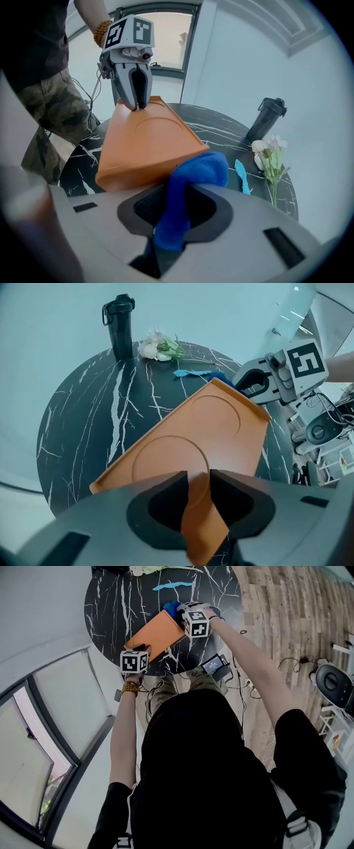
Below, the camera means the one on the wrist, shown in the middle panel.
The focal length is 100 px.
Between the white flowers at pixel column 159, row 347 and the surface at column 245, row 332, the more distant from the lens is the surface at column 245, row 332.
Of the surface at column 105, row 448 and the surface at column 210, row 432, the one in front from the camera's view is the surface at column 210, row 432.
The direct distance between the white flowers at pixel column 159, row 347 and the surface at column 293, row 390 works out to 39 cm.
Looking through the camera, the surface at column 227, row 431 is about 14 cm away.
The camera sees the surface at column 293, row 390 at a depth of 11 cm.
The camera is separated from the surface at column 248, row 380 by 18 cm.
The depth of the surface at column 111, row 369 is 30 cm.
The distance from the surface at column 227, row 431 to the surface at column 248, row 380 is 14 cm.
